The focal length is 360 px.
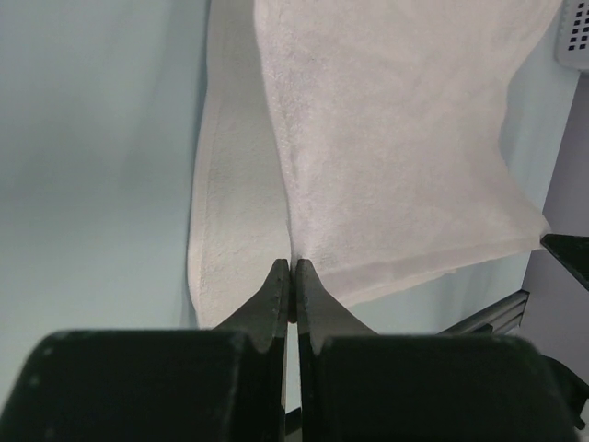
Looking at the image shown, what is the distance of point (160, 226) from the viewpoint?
0.193 m

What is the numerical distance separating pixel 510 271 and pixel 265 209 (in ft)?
1.927

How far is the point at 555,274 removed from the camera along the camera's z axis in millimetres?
730

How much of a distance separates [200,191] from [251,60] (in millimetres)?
78

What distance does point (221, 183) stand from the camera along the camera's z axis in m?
0.208

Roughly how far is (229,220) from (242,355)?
0.615 feet

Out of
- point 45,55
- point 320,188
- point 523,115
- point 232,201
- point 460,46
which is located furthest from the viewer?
point 523,115

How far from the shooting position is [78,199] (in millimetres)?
163

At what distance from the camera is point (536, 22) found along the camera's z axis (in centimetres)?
42.8

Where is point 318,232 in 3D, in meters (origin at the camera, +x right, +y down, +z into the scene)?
(0.015, 0.006, 0.256)

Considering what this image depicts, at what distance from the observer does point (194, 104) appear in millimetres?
188

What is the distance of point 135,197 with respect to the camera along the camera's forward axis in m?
0.180

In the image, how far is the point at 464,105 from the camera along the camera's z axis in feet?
1.187

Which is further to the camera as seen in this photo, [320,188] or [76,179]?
[320,188]

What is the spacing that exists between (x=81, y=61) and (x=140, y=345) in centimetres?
16.1

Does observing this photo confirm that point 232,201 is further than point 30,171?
Yes

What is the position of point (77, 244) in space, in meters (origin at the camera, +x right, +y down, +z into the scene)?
(-0.104, 0.010, 0.168)
